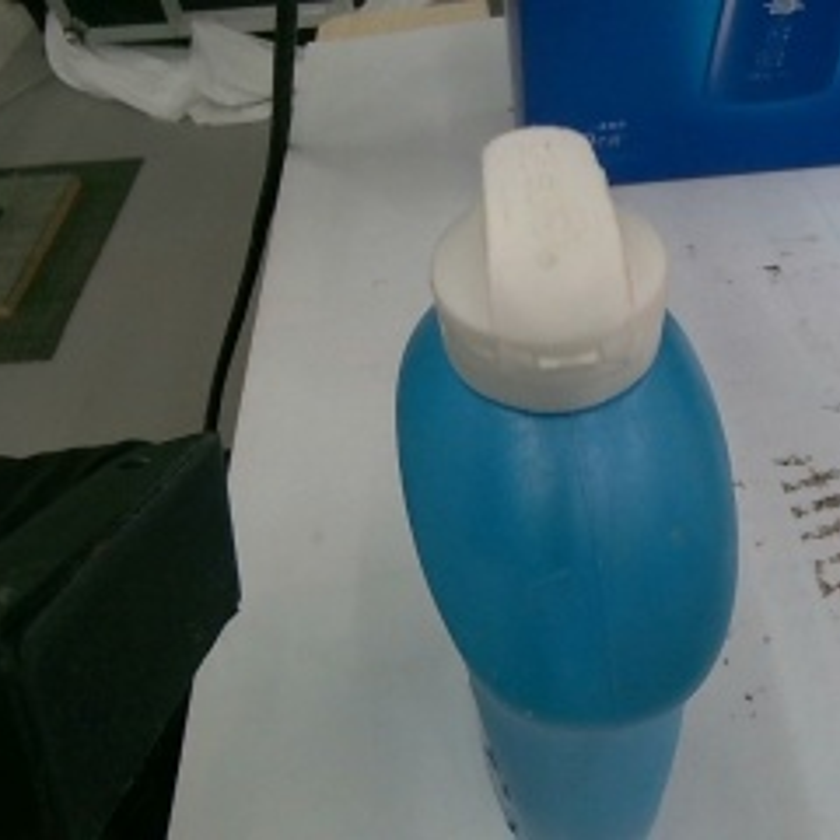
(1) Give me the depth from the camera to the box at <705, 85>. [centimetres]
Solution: 38.2 centimetres
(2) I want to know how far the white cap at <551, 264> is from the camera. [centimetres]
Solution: 9.5 centimetres
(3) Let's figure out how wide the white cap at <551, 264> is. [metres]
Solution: 0.030 metres
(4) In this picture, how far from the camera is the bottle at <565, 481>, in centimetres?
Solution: 10.3 centimetres
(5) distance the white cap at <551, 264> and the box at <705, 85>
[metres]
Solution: 0.336 metres
